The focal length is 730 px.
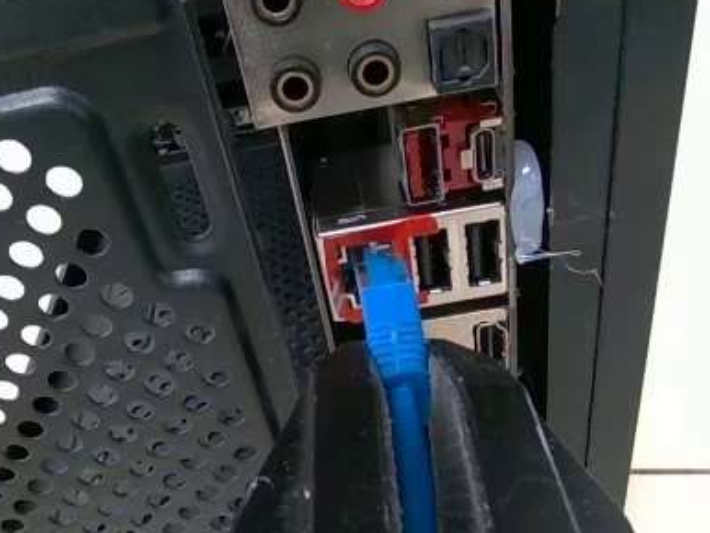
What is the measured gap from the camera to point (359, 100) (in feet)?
0.339

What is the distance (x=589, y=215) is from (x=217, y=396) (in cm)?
6.8

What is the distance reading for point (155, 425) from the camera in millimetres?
127

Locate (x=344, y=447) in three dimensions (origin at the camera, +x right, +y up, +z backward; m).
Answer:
(-0.001, -0.017, -0.068)

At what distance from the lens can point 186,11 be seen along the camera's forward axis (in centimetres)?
9.6

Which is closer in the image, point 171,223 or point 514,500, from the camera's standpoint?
point 514,500

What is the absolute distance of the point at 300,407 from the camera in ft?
0.253

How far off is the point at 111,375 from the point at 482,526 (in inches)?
3.10

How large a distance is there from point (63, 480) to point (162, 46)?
84 mm

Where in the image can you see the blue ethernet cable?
(394,331)

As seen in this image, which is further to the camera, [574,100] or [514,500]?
[574,100]

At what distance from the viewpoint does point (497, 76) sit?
10.3 cm

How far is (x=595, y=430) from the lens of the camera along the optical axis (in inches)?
5.52

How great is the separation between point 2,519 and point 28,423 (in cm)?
2.6

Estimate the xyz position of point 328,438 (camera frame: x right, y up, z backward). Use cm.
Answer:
(-0.3, -1.7, -6.9)

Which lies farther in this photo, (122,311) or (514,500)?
(122,311)

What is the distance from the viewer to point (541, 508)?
6.3 centimetres

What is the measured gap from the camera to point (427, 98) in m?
0.109
